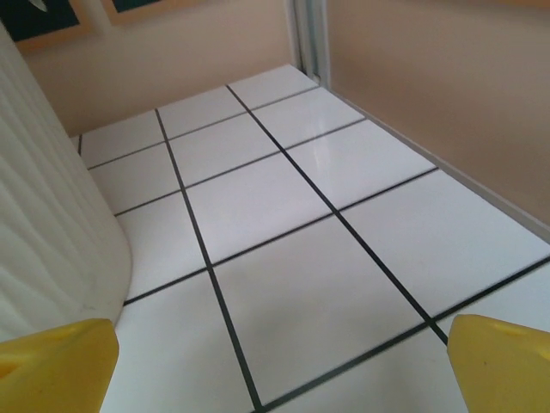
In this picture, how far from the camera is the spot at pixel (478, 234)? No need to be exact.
around 216 millimetres
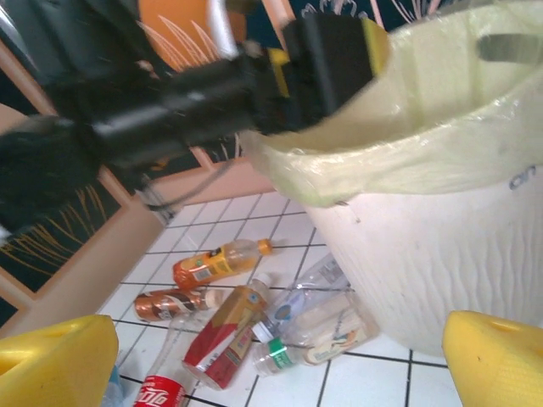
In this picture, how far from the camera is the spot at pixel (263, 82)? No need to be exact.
around 209 millimetres
